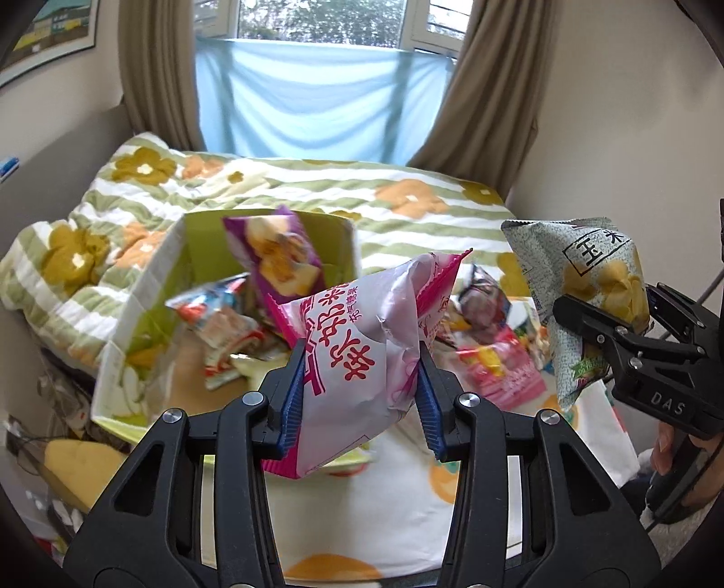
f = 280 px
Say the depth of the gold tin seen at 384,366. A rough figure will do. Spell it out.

Not in frame

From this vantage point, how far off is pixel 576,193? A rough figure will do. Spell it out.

Eighty-one centimetres

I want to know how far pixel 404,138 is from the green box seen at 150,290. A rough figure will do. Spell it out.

One hundred thirty-nine centimetres

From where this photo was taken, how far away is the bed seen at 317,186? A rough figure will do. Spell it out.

One hundred two centimetres

